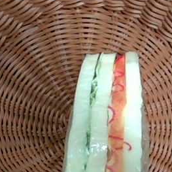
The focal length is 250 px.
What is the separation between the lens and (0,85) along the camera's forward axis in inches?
9.68

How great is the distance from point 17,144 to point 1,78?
6.6 centimetres

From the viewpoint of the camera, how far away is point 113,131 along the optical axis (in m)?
0.169

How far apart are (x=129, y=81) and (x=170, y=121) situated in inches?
2.88

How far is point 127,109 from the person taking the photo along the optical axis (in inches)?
7.03

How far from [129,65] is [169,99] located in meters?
0.061

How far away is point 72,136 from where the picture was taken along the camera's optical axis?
6.76 inches

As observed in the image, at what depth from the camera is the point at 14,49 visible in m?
0.243

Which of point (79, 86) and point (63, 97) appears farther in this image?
point (63, 97)

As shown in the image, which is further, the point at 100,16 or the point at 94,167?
the point at 100,16

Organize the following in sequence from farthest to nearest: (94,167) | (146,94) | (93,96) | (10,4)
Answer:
(146,94) → (10,4) → (93,96) → (94,167)

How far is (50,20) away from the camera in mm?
236

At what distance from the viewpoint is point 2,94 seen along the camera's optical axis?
247 mm

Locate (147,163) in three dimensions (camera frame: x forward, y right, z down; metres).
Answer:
(0.170, 0.042, 0.053)

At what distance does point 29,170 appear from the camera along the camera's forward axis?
9.86 inches

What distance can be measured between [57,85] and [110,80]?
0.213ft

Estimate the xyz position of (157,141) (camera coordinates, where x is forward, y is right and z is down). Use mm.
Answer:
(236, 68, 52)

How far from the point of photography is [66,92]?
0.241 m

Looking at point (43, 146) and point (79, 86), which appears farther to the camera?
point (43, 146)

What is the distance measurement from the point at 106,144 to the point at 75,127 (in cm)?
2.5

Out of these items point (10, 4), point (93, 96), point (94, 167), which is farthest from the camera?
point (10, 4)

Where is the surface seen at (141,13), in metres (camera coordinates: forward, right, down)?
(0.225, 0.049, -0.064)

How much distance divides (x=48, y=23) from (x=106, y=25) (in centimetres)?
5.4
